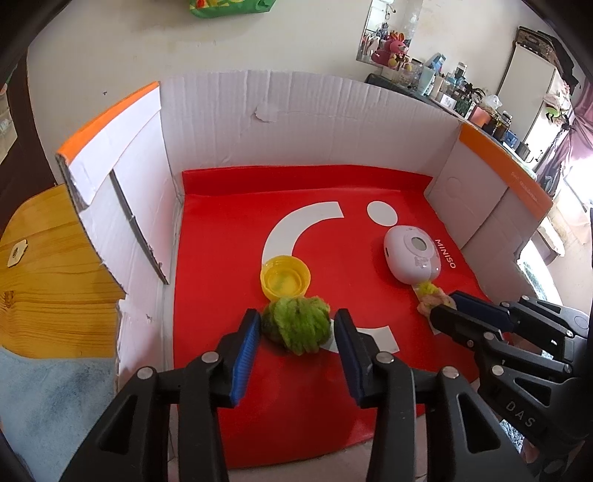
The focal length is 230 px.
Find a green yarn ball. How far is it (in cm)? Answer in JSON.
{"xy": [297, 323], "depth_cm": 10.5}
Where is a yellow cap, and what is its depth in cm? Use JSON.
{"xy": [285, 275], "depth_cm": 14.5}
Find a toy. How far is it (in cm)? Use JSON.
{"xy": [412, 258], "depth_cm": 14.9}
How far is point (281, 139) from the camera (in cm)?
16.3
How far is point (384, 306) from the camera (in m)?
0.147
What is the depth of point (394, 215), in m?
0.206
